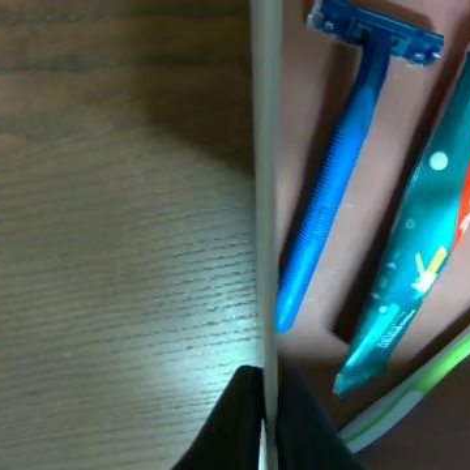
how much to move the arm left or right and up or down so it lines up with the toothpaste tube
You'd go 0.065 meters right and 0.030 meters up.
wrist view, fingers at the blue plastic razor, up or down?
The gripper should go up.
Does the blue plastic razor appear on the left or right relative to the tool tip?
Hmm, right.
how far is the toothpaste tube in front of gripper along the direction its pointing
Still 0.063 meters.
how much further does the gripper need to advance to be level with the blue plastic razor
0.078 meters.
